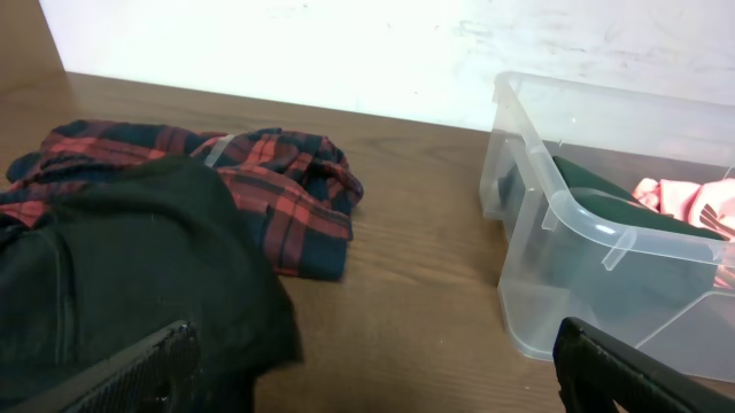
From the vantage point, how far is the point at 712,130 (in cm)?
40.9

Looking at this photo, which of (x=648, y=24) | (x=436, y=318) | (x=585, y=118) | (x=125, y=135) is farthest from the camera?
(x=648, y=24)

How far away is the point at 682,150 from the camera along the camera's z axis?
1.391 ft

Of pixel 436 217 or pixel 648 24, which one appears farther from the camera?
pixel 648 24

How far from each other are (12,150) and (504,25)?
62.9 centimetres

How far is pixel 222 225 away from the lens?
0.841 ft

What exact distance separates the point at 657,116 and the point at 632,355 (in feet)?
1.454

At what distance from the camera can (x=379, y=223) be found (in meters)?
0.387

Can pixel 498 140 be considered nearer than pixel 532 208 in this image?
No

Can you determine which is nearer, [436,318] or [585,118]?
[436,318]

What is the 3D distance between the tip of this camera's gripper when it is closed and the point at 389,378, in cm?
17.8

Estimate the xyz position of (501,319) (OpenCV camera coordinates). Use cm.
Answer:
(10.7, 9.2, 30.3)

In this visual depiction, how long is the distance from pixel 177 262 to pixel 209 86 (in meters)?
0.467

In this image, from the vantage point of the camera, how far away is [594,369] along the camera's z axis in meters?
0.075

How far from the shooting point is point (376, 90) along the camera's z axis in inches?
23.24

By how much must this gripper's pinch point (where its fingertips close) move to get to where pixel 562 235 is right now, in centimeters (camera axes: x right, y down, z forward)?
(11.1, -1.7, 11.7)

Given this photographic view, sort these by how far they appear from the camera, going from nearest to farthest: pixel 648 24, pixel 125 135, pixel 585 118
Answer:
pixel 125 135
pixel 585 118
pixel 648 24

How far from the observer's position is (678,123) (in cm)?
40.8

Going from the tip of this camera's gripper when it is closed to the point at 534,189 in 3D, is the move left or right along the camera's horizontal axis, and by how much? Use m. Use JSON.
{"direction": "right", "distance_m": 0.108}

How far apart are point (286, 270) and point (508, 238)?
0.224m

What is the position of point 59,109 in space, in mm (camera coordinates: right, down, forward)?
(-427, -134, 506)

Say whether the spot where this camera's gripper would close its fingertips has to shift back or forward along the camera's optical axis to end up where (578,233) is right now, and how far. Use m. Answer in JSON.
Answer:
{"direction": "forward", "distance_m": 0.101}

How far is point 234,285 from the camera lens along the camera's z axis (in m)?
0.235

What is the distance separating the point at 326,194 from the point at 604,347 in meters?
0.304

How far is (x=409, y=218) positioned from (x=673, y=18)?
0.461 m

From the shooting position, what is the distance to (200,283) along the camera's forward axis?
230 mm

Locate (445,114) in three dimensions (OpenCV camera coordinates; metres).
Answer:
(0.121, -0.151, 0.604)
